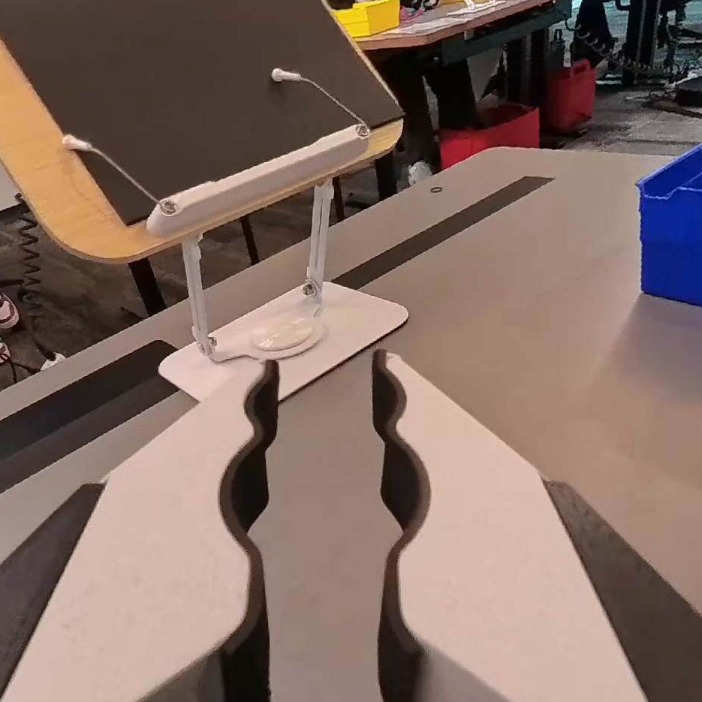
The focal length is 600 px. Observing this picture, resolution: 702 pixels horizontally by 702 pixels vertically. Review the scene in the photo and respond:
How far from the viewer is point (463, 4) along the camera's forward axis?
9.657ft

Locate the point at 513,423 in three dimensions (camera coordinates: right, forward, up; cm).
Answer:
(12.0, 45.3, -5.9)

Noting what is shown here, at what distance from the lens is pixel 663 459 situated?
1.304ft

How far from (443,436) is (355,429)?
0.378 meters

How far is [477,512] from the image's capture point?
8.7cm

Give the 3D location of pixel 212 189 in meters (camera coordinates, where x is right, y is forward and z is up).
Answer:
(-0.104, 0.463, 0.114)

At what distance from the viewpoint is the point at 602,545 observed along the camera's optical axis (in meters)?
0.081

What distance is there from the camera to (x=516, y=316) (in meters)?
0.588

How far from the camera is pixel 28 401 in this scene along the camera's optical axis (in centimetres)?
60.8

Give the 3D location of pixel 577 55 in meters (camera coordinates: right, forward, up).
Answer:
(1.402, 4.104, 1.786)

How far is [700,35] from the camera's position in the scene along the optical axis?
451.6 centimetres

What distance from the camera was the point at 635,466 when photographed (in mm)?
395

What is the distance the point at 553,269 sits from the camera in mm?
658
